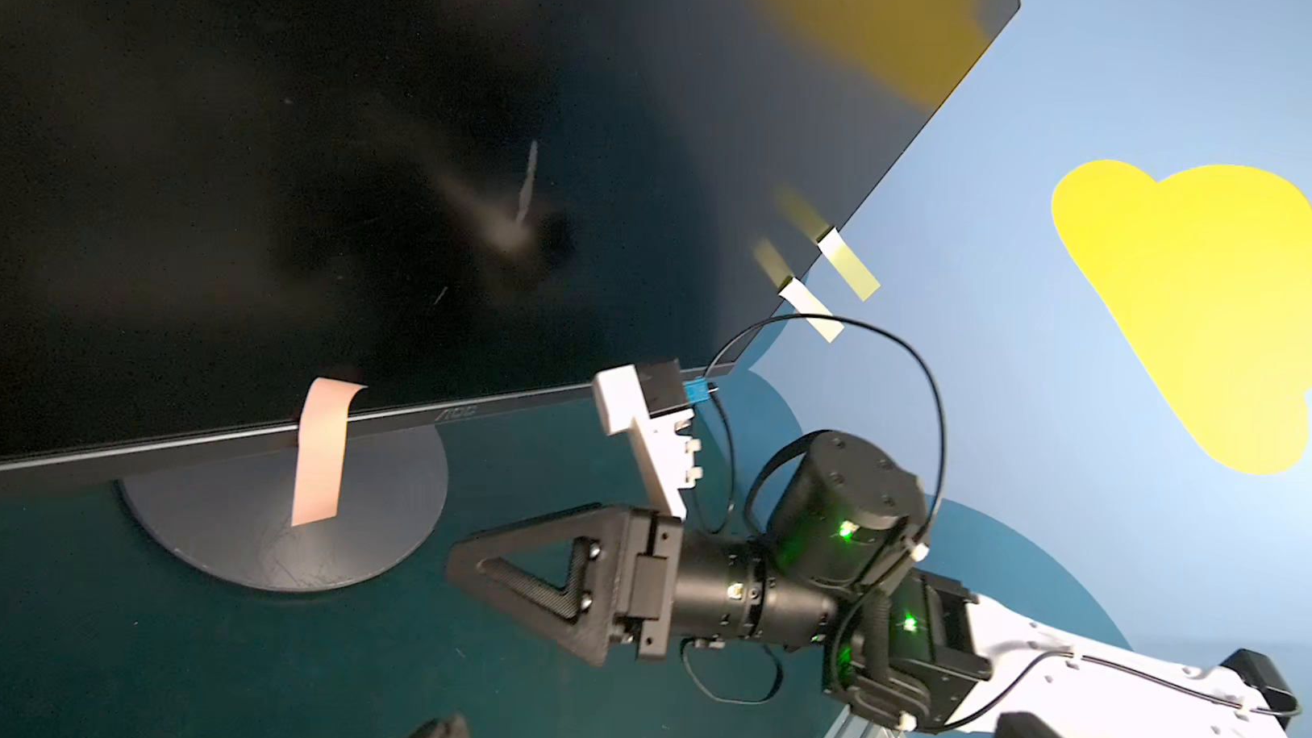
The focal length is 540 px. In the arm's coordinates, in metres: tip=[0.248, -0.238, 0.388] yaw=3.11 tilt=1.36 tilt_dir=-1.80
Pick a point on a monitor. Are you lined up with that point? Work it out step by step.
Monitor: pixel (220, 141)
Going straight down, the gripper lands: below the picture
Error right in the picture ≈ -0.135 m
Error up in the picture ≈ 0.116 m
Picture right, in the arm's axes = (cos(yaw), sin(yaw)) = (cos(3.11), sin(3.11)) = (-1.000, 0.032)
Picture up, in the arm's axes = (-sin(yaw), cos(yaw)) = (-0.032, -1.000)
Move = error right × picture right + error up × picture up = -0.135 × (-1.000, 0.032) + 0.116 × (-0.032, -1.000) = (0.131, -0.120) m
Target = tip + move = (0.248, -0.238) + (0.131, -0.120) = (0.379, -0.358) m
Distance to move = √(0.131² + (-0.120)²) = 0.178 m
Lined up (within 0.02 m)? 0.178 ≥ 0.02, so no
